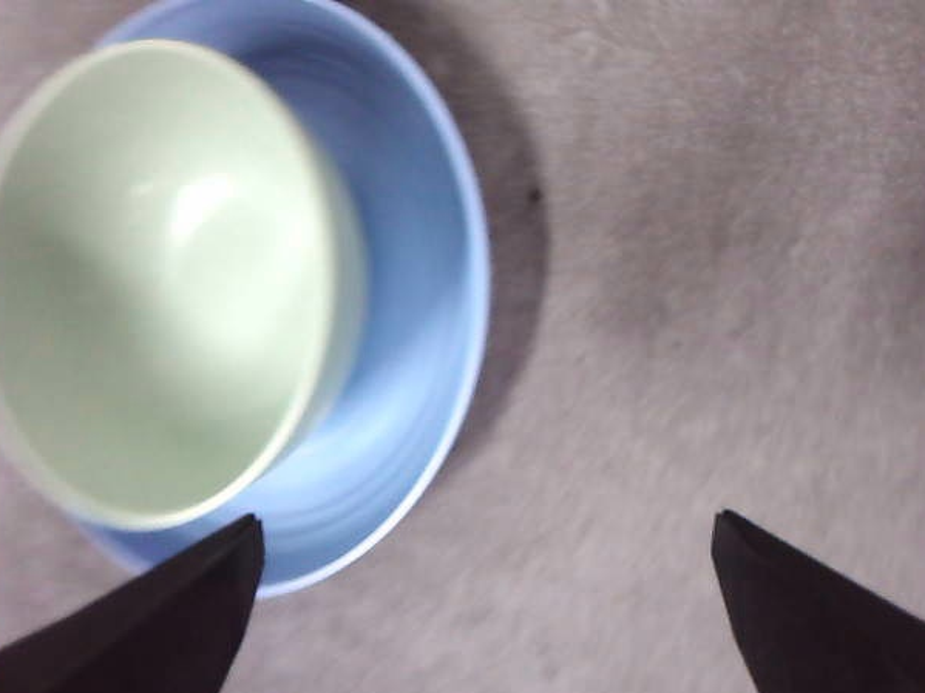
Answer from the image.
Along the gripper's forward direction, how far do the fingertips have left to the blue plate at (348,81)? Roughly is fine.
Answer:
14 cm
To aim at the blue plate at (348,81), where should the TCP go, across and up or down? Roughly is fine.
Answer:
4 cm to the left and 8 cm up
